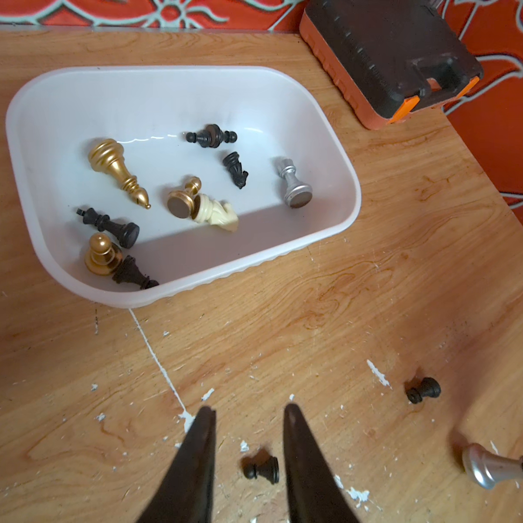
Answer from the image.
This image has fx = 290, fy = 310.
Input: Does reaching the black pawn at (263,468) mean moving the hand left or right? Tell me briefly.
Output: Easy: right.
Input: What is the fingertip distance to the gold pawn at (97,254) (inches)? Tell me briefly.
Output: 6.4 inches away.
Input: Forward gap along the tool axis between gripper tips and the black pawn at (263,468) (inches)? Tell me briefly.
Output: 2.2 inches in the pointing direction.
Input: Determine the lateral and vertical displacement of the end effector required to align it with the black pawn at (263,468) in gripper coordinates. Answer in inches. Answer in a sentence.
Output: Go 0.4 inches to the right and 5.1 inches down.
